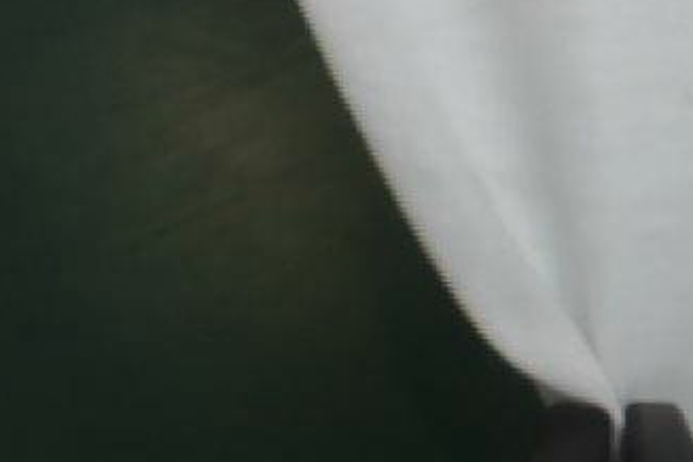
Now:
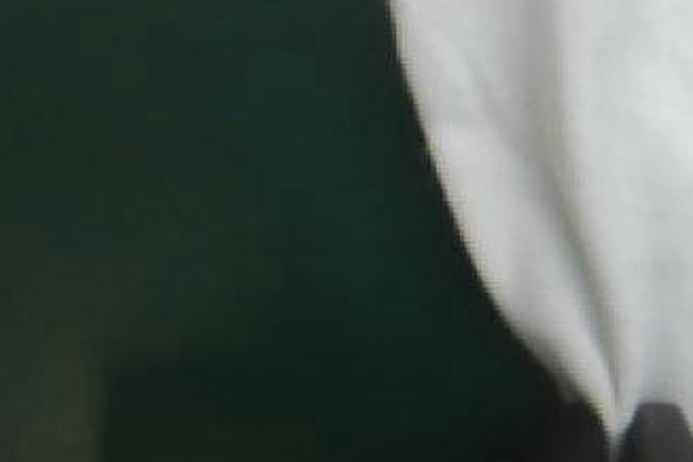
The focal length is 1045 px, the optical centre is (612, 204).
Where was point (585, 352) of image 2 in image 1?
moved
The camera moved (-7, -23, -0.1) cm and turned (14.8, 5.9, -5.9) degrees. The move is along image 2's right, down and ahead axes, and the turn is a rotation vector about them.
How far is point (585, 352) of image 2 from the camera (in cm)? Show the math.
In image 1: it moved, so can't triangulate
Depth by eye ~ 12.6 cm
